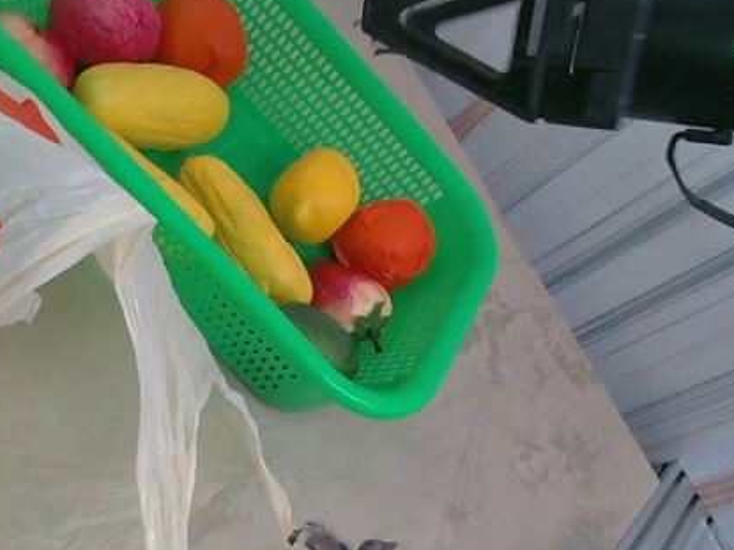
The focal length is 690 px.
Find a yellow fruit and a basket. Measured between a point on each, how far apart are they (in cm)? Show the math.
Yellow fruit: at (163, 106), depth ~ 44.7 cm
Basket: at (305, 94), depth ~ 55.2 cm
Offset across the image ~ 9.7 cm
Depth offset = 55.2 - 44.7 = 10.5 cm
Distance = sqrt(offset across the image**2 + depth offset**2) = sqrt(9.7**2 + 10.5**2) = 14.3 cm
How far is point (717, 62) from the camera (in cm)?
24.1
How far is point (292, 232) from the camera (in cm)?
50.1
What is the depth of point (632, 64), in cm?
23.0
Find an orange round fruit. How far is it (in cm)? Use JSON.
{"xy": [202, 27], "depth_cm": 48.4}
